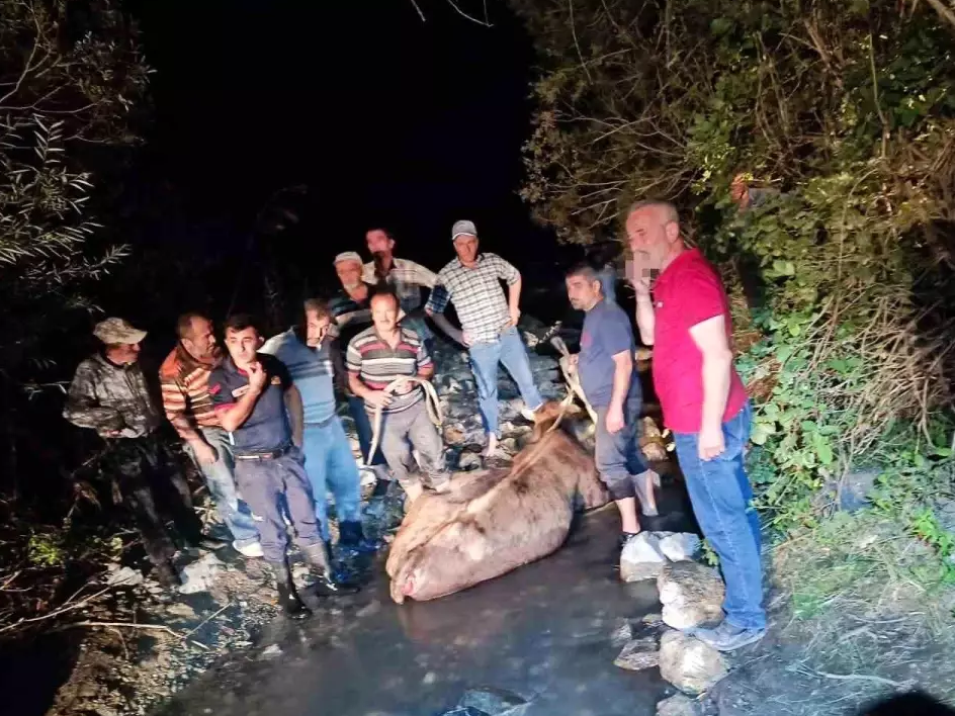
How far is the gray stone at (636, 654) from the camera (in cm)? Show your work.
Edge pixels: (613, 660), (659, 660)
Real size ≈ 24.2 cm
Size in the image = 659 - 613 = 46 px
Focal length ≈ 720 px
Depth = focal length · real size / size in the image = 720 · 24.2 / 46 = 378.8 cm
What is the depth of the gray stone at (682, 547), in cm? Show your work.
Edge pixels: (659, 545), (701, 545)
Real size ≈ 26.7 cm
Size in the image = 701 - 659 = 42 px
Depth = focal length · real size / size in the image = 720 · 26.7 / 42 = 457.7 cm
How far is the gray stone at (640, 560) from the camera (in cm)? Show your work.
Edge pixels: (643, 531), (643, 580)
Real size ≈ 31.5 cm
Size in the image = 580 - 531 = 49 px
Depth = focal length · real size / size in the image = 720 · 31.5 / 49 = 462.9 cm
